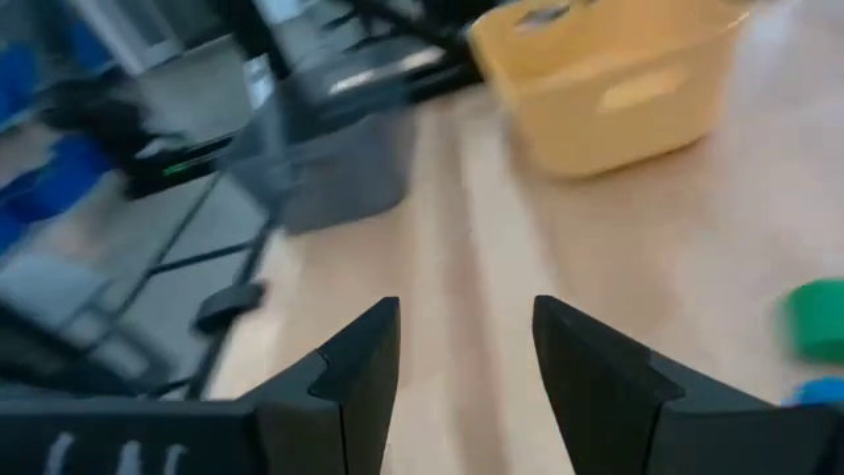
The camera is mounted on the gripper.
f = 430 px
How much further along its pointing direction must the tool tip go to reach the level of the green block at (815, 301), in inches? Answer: 2 inches
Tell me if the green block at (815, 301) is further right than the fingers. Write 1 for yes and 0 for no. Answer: 1
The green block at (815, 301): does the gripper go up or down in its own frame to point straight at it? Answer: down
